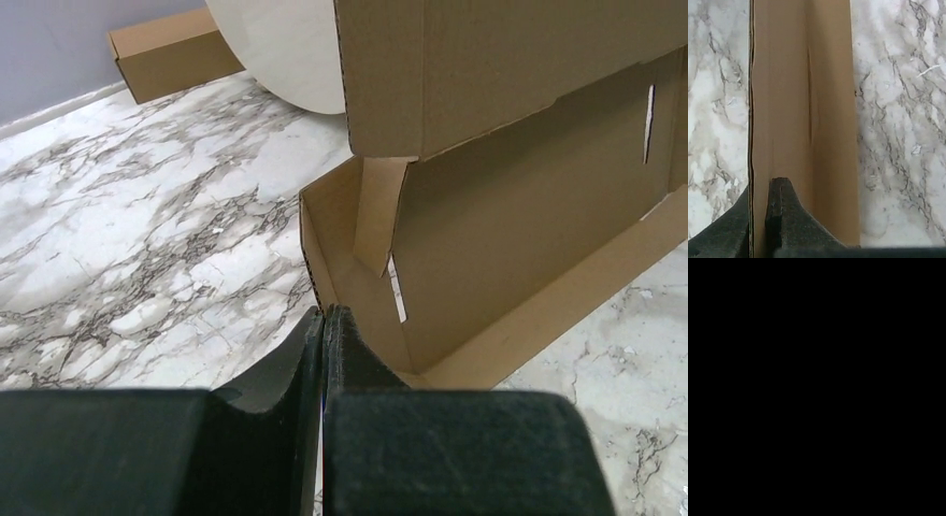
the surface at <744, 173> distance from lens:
38 centimeters
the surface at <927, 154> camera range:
34 centimeters
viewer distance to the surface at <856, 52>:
38 centimeters
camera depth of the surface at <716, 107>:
41 centimeters
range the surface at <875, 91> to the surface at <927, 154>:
8 centimeters
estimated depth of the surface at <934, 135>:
35 centimeters
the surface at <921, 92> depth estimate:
36 centimeters
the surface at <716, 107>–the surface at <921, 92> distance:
23 centimeters
